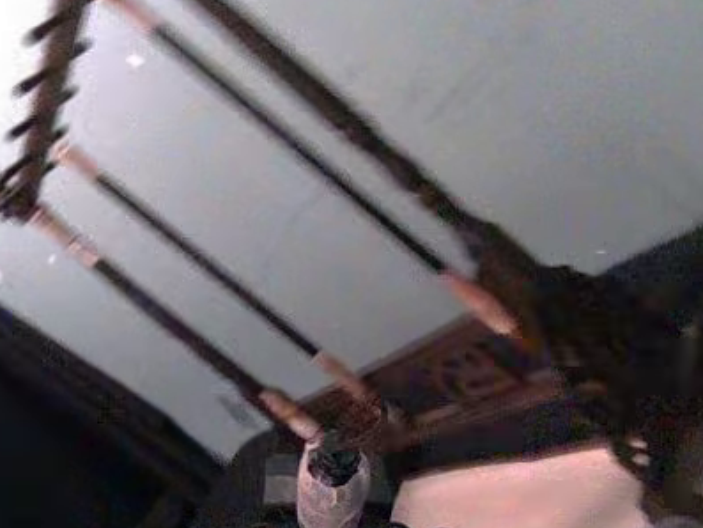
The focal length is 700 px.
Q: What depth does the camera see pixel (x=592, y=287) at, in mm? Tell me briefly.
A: About 316 mm from the camera.
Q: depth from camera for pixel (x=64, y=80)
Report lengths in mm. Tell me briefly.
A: Somewhere near 346 mm.
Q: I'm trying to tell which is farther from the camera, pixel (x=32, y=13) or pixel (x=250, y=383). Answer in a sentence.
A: It would be pixel (x=32, y=13).
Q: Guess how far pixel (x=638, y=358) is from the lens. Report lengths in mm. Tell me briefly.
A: Maybe 309 mm.
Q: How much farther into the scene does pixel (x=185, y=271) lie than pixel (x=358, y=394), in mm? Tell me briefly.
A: Something like 369 mm.
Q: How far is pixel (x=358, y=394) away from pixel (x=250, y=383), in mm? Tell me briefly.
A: Roughly 96 mm in a straight line.
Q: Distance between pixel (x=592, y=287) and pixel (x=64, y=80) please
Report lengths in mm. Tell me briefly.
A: Roughly 275 mm in a straight line.
